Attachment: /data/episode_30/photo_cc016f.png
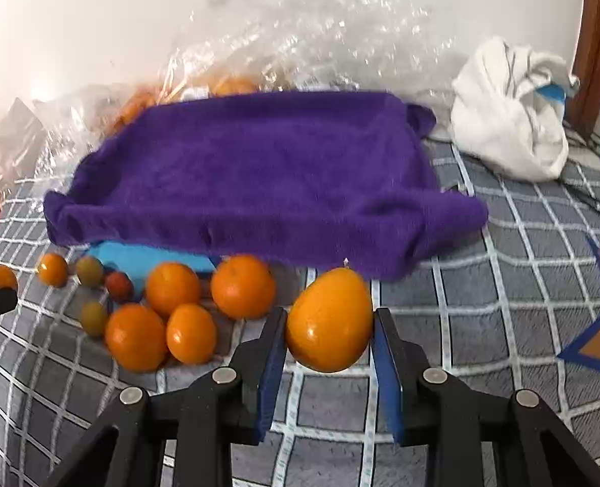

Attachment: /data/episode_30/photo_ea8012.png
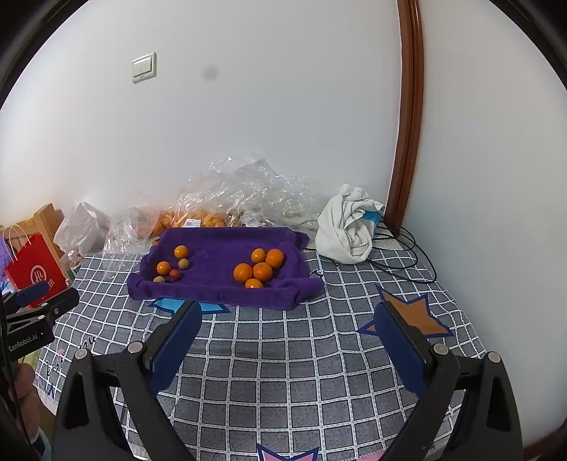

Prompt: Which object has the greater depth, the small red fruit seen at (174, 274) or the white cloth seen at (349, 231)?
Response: My answer is the white cloth.

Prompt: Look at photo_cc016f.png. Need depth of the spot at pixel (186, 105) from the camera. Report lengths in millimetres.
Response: Somewhere near 362mm.

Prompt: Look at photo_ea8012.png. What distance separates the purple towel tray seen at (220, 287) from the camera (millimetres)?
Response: The purple towel tray seen at (220, 287) sits about 379mm away.

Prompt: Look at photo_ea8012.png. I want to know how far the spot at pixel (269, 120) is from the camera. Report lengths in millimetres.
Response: The camera is 545mm from the spot at pixel (269, 120).

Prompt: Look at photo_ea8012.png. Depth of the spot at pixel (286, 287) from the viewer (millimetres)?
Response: The camera is 380mm from the spot at pixel (286, 287).

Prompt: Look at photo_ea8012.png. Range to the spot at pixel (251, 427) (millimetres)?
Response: Estimated at 210mm.

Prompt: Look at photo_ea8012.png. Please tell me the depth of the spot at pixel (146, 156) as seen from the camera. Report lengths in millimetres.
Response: The camera is 552mm from the spot at pixel (146, 156).

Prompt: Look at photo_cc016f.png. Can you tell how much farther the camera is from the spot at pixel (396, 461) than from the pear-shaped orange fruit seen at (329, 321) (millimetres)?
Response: Around 20mm, I think.

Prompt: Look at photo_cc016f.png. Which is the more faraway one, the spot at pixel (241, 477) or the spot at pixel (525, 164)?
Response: The spot at pixel (525, 164) is more distant.

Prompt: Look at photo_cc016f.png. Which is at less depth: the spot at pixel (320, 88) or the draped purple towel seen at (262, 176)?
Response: Looks like the draped purple towel seen at (262, 176).

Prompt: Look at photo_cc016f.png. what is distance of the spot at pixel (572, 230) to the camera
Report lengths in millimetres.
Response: The depth is 195mm.

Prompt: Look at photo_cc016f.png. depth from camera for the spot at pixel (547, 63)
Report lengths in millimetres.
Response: 207mm from the camera.

